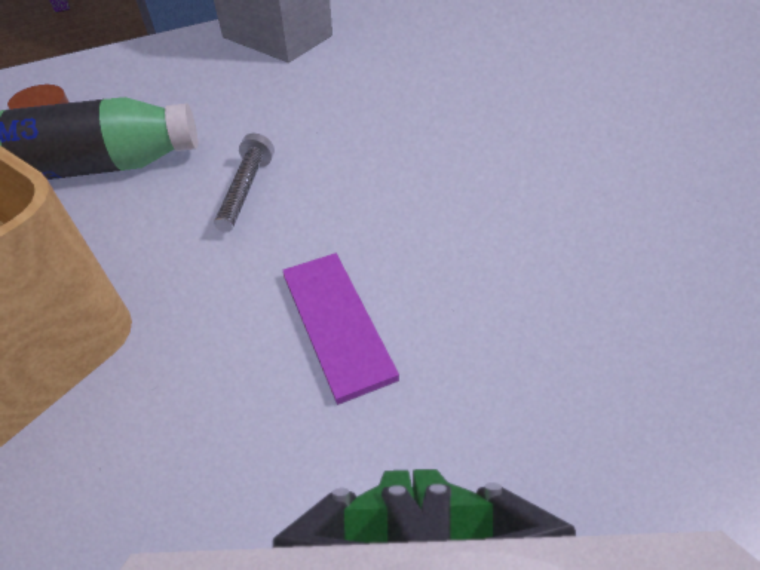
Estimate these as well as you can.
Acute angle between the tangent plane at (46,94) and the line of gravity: 90°
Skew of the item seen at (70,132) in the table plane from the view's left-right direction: 11°
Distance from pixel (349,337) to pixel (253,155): 15.4 centimeters
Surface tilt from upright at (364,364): 90°
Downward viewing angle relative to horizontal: 51°
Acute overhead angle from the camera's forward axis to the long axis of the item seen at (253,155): 8°
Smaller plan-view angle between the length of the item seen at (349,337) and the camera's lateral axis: 67°
